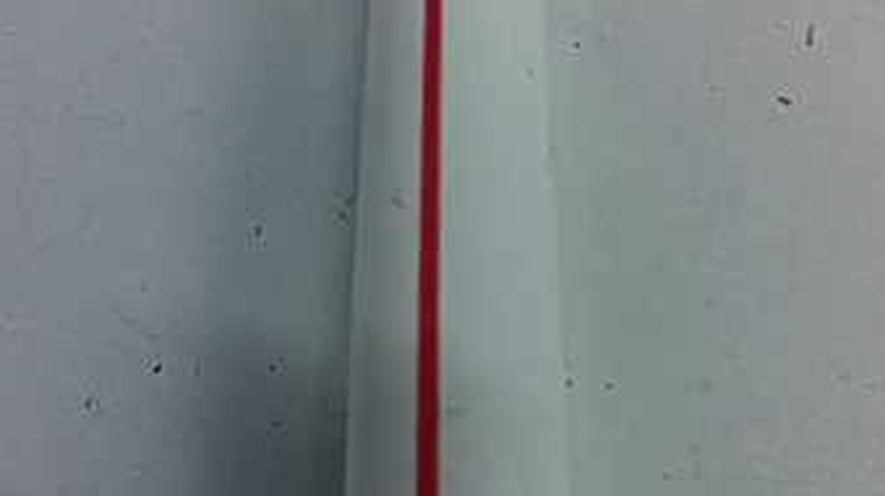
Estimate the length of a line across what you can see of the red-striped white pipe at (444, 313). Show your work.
Physical size ≈ 2.7 cm
Edges: (353, 313), (559, 313)
Apparent size = 559 - 353 = 206 px
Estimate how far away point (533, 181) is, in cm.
12.1
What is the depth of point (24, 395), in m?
0.133
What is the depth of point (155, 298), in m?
0.133
